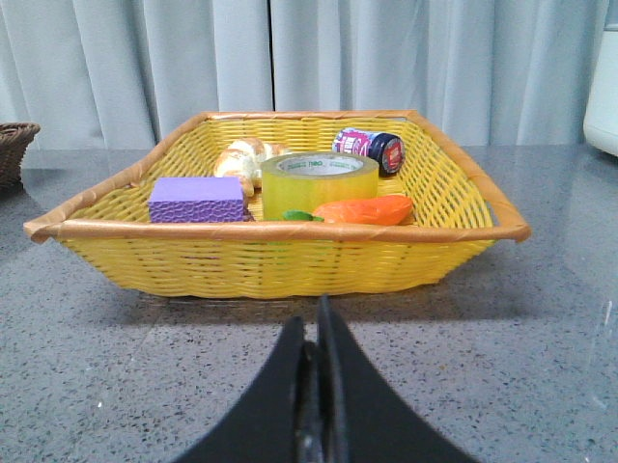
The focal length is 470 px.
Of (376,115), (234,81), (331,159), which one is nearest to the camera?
(331,159)

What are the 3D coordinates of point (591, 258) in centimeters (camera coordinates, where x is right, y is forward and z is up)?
(22.6, 37.9, -3.0)

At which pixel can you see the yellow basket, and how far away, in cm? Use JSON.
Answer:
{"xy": [291, 255], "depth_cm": 28.0}

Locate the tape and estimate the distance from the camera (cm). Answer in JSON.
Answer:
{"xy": [319, 184], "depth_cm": 39.6}

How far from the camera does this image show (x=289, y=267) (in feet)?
0.947

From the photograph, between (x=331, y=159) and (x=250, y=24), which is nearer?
(x=331, y=159)

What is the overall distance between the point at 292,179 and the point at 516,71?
49.4 centimetres

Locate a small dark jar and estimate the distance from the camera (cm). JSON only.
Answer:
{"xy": [372, 147], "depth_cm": 54.2}

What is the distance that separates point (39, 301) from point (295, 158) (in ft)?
0.835

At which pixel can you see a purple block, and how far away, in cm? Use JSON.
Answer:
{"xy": [198, 200], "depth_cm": 31.0}

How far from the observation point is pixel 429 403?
0.237 meters

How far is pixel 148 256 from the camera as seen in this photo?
0.286m

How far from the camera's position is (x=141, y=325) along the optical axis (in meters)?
0.306

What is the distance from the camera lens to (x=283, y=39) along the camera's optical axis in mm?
707

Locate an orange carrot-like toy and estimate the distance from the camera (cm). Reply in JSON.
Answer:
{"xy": [372, 208], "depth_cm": 38.4}

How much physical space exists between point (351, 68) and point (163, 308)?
1.719 ft

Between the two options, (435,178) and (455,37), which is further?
(455,37)

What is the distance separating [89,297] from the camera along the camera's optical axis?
34.2 centimetres

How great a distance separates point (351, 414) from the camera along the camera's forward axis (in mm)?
72

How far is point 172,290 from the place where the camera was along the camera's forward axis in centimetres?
31.1

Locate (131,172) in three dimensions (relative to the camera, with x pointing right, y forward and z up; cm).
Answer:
(-15.5, 42.5, 4.3)

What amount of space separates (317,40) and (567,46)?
36.2cm
